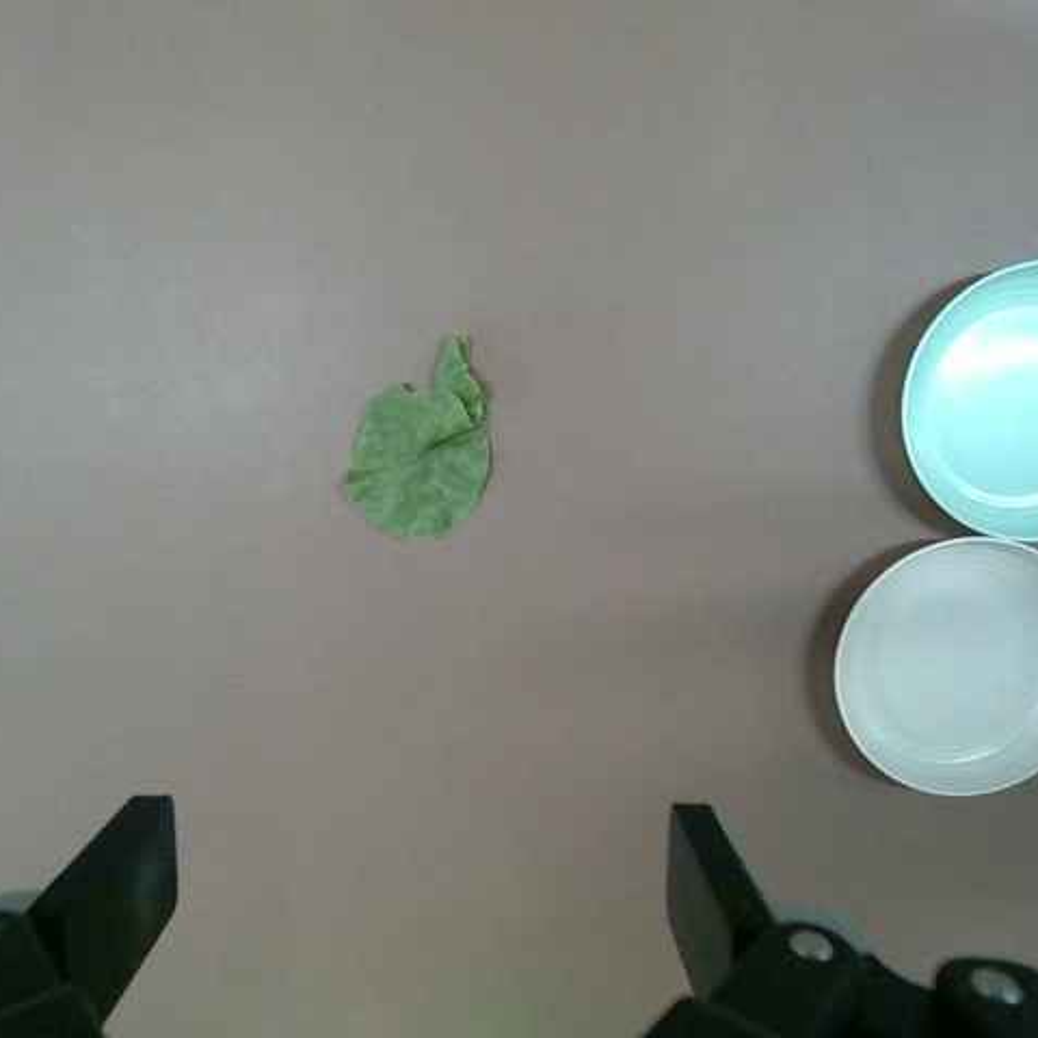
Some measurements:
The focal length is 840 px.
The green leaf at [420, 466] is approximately four inches in width.
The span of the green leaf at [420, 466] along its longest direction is six inches.
